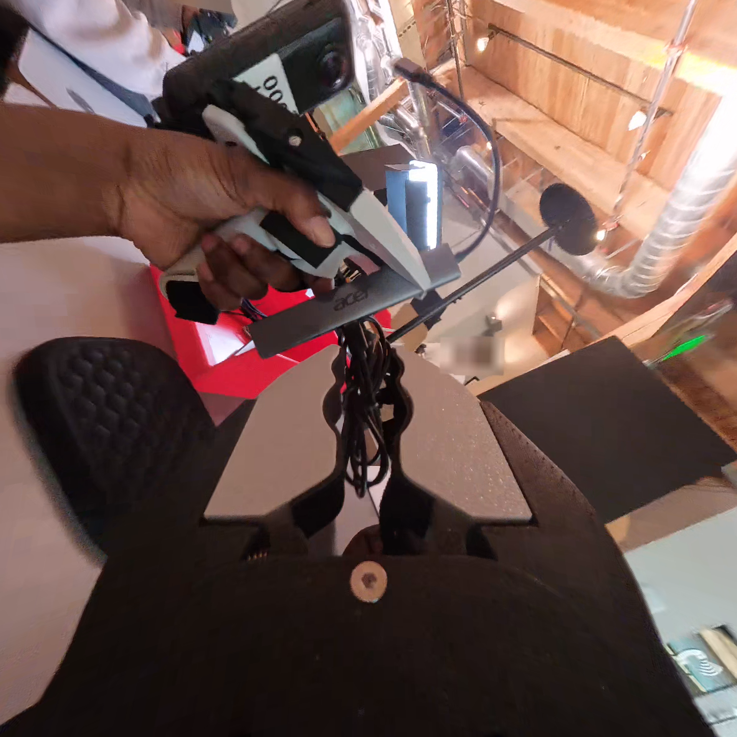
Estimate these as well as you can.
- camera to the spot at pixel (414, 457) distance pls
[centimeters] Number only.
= 7.7
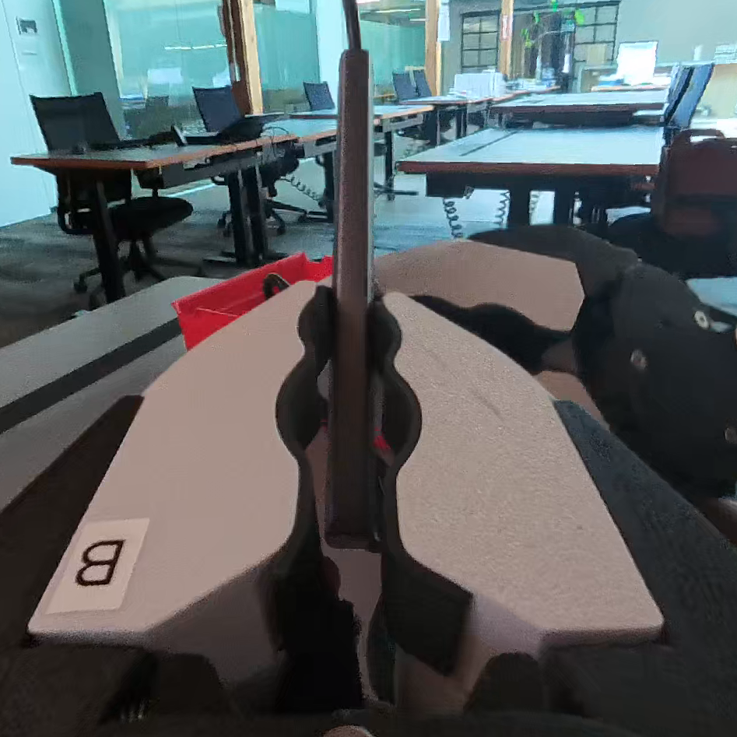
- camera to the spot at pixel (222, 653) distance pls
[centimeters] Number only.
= 6.0
